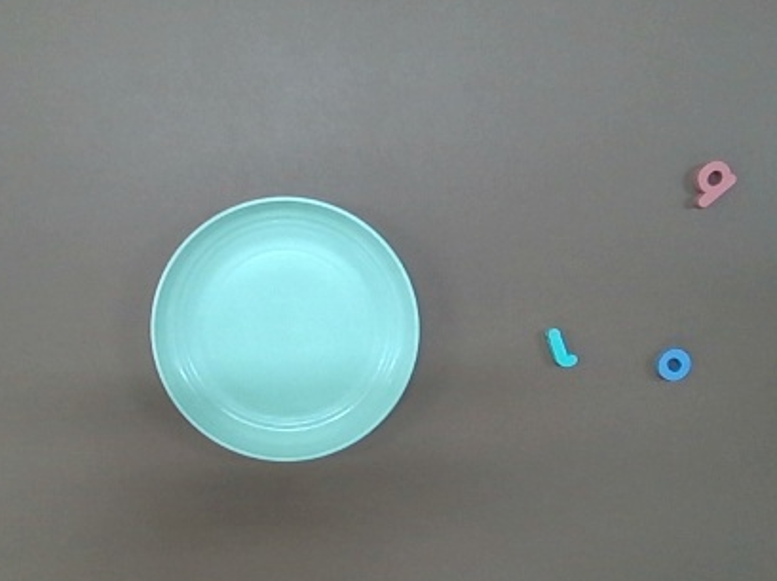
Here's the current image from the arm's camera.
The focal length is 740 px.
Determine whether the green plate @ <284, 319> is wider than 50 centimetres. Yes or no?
no
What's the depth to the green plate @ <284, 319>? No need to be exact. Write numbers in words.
fifty-six centimetres
